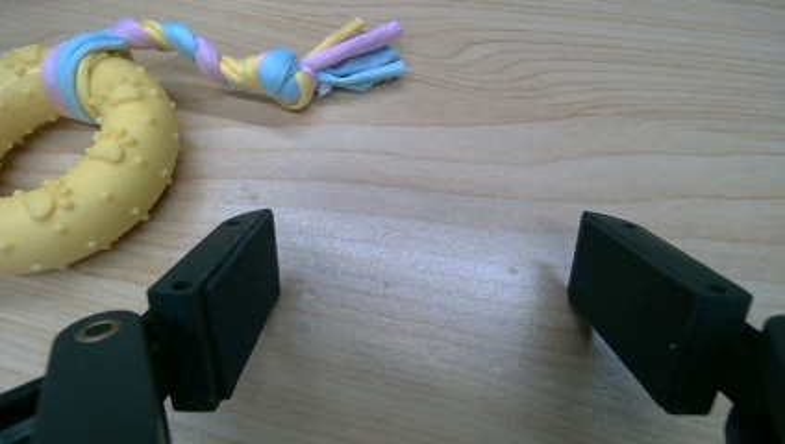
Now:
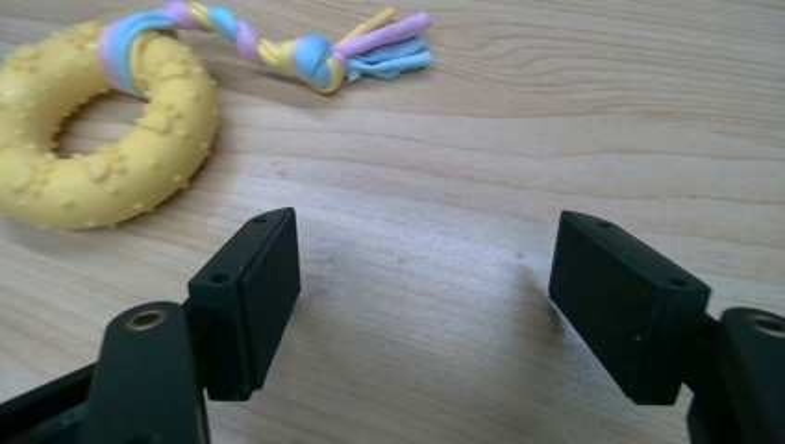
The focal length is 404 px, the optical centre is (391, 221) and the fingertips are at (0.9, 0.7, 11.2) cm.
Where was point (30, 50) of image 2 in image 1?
out of view
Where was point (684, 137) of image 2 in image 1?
[669, 136]
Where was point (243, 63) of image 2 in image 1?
[206, 83]
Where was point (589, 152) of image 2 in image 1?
[576, 156]
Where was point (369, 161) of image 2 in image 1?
[346, 180]
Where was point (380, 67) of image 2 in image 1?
[351, 79]
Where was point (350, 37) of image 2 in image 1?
[319, 50]
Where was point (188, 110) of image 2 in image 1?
[143, 135]
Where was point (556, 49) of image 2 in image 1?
[532, 52]
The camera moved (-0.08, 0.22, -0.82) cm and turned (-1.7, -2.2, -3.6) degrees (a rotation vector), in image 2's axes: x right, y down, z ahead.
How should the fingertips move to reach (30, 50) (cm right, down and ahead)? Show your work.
In image 1: out of view, so can't triangulate
Depth by eye ≈ 11.8 cm
Right of the camera = (x - centre x) · depth / focal length = (30 - 391) · 11.8 / 404 = -10.5 cm
Down from the camera = (y - centre y) · depth / focal length = (50 - 221) · 11.8 / 404 = -5.0 cm
From the fingertips = (right, down, depth) - fingertips = (-10.5, -5.0, 11.8) - (0.9, 0.7, 11.2) = (-11.4, -5.7, 0.6) cm
Would the fingertips close on that exact spot? no
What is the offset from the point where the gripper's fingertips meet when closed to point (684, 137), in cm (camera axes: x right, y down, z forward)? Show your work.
In image 1: (669, 136)
Lens distortion: small
With the camera's turn undone = (669, 136) rotated by (1.7, 2.2, 3.6) degrees = (700, 140)
Parallax in x = 700 - 684 = 16 px
Pixels from centre = 700 - 391 = 309 px
Depth = (focal length · move right - pixels from centre · move ahead) / parallax = (404 · (-0.08) - 309 · (-0.82)) / 16 = (-32.32 - (-253.38)) / 16 = 221.06 / 16 = 13.8 cm
Right of the camera = (x - centre x) · depth / focal length = (684 - 391) · 13.8 / 404 = 10.0 cm
Down from the camera = (y - centre y) · depth / focal length = (137 - 221) · 13.8 / 404 = -2.9 cm
From the fingertips = (right, down, depth) - fingertips = (10.0, -2.9, 13.8) - (0.9, 0.7, 11.2) = (9.1, -3.6, 2.6) cm
Would the fingertips close on that exact spot? no
